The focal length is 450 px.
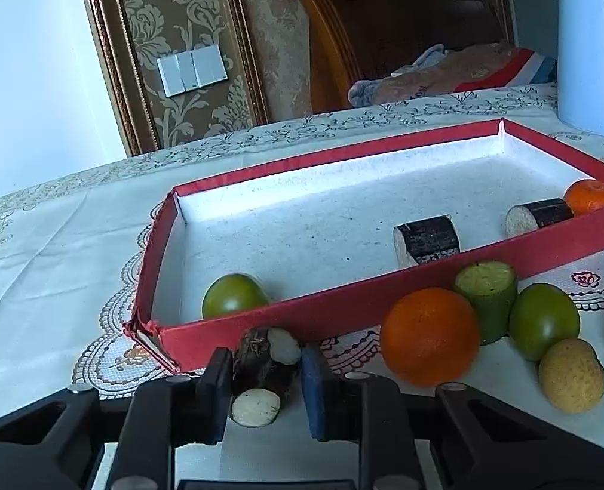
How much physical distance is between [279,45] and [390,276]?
3.818ft

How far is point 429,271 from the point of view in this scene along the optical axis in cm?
20.5

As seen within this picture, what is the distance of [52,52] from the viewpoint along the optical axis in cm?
73.6

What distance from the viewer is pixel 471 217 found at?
30.4 cm

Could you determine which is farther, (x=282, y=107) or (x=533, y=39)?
(x=533, y=39)

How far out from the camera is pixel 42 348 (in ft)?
0.81

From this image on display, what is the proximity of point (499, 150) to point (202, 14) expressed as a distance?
32.08 inches

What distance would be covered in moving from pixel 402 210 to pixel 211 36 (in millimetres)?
841

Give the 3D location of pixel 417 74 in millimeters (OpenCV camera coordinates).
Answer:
(355, -514, 1255)

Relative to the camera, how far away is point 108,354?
0.768ft

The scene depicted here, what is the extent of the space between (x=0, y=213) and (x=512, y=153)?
2.166 feet

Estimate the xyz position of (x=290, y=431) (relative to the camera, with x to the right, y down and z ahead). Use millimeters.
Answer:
(-4, 76, 172)

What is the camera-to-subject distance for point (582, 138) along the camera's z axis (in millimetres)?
419

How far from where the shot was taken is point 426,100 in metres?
0.66

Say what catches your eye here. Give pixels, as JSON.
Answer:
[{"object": "red tray", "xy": [391, 308]}]

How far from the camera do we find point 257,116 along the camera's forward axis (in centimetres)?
112.5

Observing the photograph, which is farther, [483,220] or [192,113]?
[192,113]

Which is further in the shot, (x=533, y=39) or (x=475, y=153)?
(x=533, y=39)
